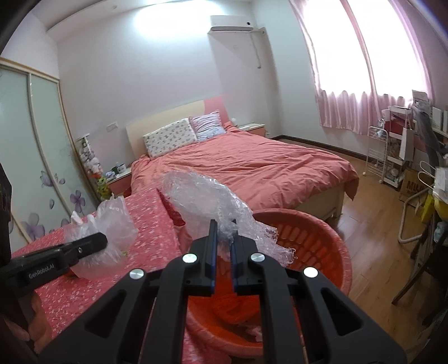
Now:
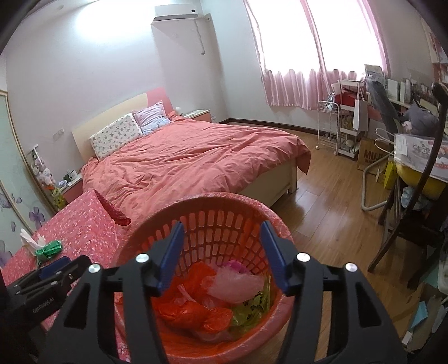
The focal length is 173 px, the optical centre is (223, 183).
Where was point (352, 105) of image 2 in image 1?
[400, 133]
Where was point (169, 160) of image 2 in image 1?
[226, 170]
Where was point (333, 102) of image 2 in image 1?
[383, 129]
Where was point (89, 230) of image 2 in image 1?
[156, 226]
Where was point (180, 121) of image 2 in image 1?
[236, 133]
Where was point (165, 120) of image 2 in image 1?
[221, 129]
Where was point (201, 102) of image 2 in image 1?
[256, 116]
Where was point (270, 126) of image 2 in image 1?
[322, 147]
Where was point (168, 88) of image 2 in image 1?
[224, 98]
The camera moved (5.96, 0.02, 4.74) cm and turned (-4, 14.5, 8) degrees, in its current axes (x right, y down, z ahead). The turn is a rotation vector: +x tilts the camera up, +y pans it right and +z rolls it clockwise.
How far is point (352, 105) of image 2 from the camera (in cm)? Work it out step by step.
Match in image 1: (400, 133)
Lens distortion: too large to triangulate
Estimated depth ≈ 114.3 cm
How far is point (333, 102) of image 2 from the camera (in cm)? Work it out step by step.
Match in image 1: (383, 129)
Lens distortion: too large to triangulate
Estimated depth ≈ 129.4 cm
